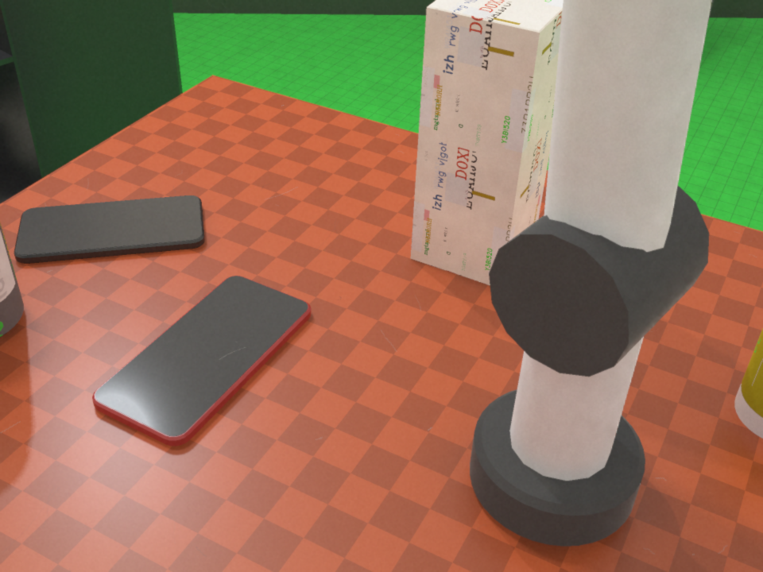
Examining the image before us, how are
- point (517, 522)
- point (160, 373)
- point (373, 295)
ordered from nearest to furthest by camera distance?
point (517, 522) < point (160, 373) < point (373, 295)

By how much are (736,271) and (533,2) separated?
0.905 ft

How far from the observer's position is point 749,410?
1.839 feet

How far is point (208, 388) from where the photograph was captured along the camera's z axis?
56.7 cm

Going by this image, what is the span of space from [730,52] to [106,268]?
10.503 ft

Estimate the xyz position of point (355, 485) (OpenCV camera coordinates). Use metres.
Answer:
(-0.015, 0.117, 0.520)

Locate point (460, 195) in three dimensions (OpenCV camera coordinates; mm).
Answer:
(57, -66, 639)

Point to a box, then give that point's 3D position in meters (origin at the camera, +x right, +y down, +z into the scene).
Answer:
[482, 128], at (0.069, -0.107, 0.600)

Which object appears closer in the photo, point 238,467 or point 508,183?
point 238,467

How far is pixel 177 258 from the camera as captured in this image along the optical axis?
0.688m

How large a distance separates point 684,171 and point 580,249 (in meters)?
2.431

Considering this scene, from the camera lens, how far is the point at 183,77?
9.973ft

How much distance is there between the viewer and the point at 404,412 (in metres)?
0.567

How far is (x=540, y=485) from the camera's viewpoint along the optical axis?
480mm

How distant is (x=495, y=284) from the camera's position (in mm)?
424

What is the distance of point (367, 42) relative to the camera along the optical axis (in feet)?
10.892

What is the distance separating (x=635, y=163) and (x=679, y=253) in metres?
0.065

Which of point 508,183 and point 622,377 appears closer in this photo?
point 622,377
